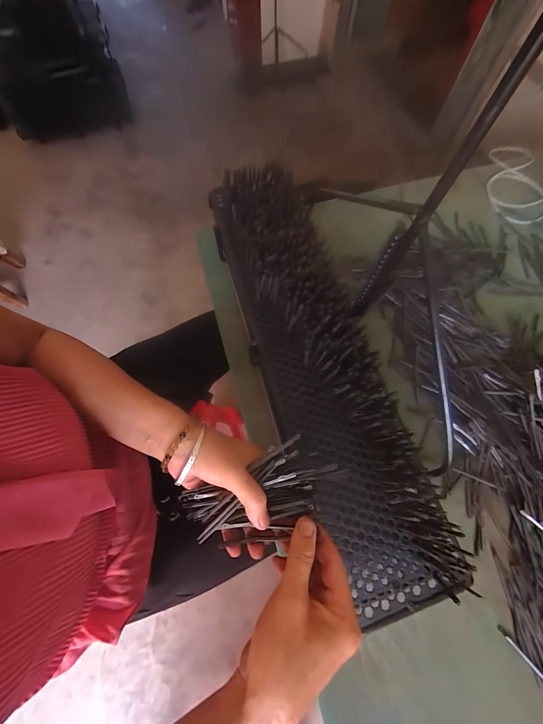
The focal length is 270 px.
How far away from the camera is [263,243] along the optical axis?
0.366 m

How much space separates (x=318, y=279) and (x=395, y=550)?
1.018 ft

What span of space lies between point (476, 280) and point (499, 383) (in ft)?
0.655

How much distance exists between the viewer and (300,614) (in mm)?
187

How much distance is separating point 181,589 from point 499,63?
1.715 meters

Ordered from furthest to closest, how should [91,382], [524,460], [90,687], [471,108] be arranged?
[471,108], [90,687], [524,460], [91,382]

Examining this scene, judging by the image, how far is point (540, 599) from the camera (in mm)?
316

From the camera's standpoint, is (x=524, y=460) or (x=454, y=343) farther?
(x=454, y=343)

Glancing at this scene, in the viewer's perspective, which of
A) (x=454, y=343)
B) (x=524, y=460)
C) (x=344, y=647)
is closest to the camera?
(x=344, y=647)

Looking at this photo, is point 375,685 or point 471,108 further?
point 471,108

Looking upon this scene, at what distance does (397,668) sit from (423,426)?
0.277m

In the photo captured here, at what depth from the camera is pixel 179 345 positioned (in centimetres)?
62.6

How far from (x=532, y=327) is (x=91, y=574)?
716 millimetres

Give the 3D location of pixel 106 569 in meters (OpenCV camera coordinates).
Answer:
(-0.185, 0.232, 0.300)

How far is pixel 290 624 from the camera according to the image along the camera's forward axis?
0.182m

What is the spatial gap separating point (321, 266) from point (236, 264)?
0.143 meters

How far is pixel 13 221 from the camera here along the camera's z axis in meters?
1.436

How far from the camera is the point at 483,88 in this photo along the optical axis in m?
0.972

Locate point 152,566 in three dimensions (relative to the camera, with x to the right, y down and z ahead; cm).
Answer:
(-15.1, 25.8, 33.8)

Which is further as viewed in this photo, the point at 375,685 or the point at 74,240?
the point at 74,240

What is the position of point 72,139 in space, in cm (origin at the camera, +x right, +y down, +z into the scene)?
(-125.2, -139.9, 168.0)

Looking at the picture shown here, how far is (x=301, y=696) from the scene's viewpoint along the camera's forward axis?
0.168 m

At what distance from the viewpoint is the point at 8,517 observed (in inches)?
7.09
